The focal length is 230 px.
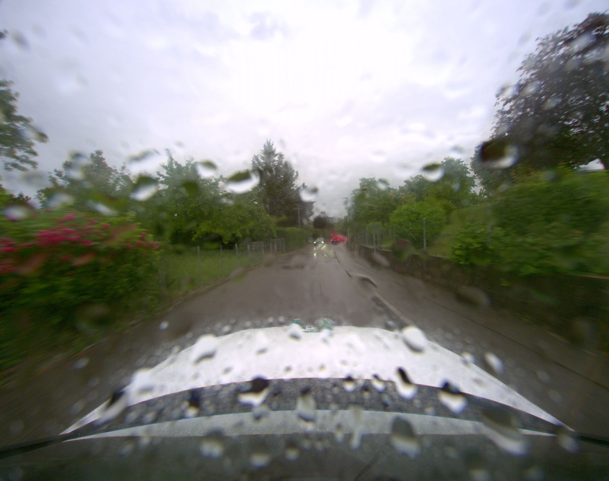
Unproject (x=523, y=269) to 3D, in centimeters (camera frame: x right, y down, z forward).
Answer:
(325, 45, 344)

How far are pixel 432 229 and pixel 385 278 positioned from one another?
3317 mm

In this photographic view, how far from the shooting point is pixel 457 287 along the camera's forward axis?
5171 mm

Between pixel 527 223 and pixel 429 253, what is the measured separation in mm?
2601

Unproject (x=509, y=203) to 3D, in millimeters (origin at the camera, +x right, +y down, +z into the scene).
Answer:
(4205, -731, 4772)

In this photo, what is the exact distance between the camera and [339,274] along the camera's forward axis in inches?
384

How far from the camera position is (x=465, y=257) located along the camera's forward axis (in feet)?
15.9

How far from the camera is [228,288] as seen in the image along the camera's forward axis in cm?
710

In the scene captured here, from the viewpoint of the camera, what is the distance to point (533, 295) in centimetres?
337

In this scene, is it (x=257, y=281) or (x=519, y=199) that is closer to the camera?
(x=519, y=199)

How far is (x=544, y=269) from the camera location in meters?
3.26

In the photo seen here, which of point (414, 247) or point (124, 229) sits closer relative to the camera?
point (124, 229)

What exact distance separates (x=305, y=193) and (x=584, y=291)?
1680 inches

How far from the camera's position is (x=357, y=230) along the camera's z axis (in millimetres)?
20234

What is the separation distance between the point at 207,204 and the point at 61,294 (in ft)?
50.4

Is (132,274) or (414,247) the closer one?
(132,274)

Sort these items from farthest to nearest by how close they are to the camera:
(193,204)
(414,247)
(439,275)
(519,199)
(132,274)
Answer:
(193,204)
(414,247)
(439,275)
(519,199)
(132,274)

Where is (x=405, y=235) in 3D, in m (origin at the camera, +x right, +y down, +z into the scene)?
(4.05, -0.15, 9.49)

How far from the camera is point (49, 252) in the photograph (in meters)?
2.76

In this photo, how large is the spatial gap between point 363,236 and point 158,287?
17084mm

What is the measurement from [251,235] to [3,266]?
16.1 meters

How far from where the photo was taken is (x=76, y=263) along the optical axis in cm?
309

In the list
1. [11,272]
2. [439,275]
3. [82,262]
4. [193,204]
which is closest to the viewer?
[11,272]
